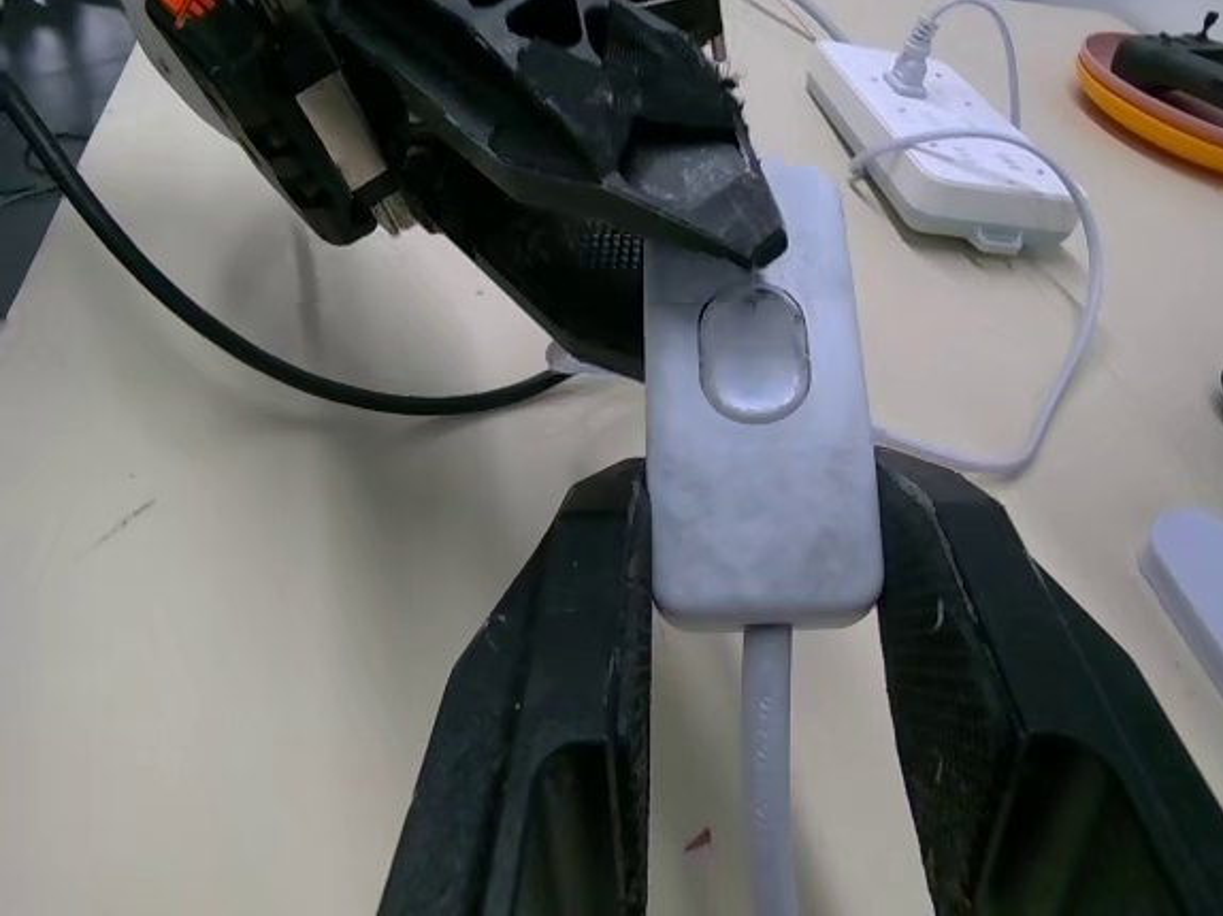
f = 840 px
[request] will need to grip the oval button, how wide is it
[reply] 11 millimetres
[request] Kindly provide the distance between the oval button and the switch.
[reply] 10 millimetres
